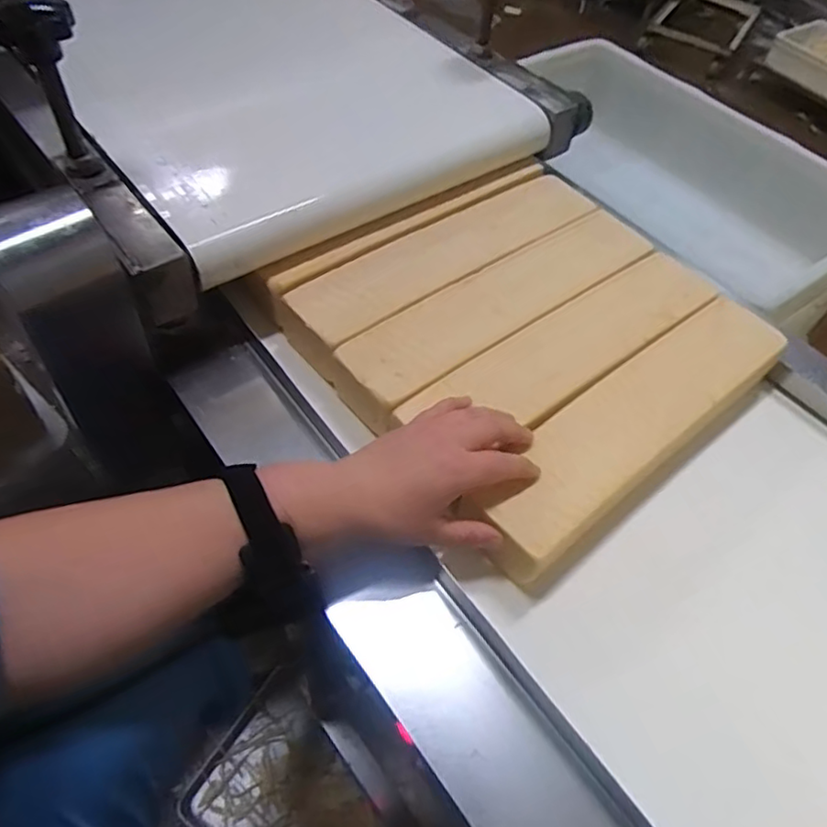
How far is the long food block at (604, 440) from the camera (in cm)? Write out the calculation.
Endpoints: (493, 561), (773, 327)
Real size ≈ 30.7 cm
Size in the image = √((773 − 493)² + (561 − 327)²) = 365 px
Focal length ≈ 630 px
Depth = focal length × real size ÷ size in the image = 630 × 30.7 ÷ 365 = 53.0 cm
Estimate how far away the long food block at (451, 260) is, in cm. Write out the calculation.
Endpoints: (285, 335), (565, 183)
Real size ≈ 31.6 cm
Size in the image = √((565 − 285)² + (335 − 183)²) = 319 px
Depth = focal length × real size ÷ size in the image = 630 × 31.6 ÷ 319 = 62.4 cm
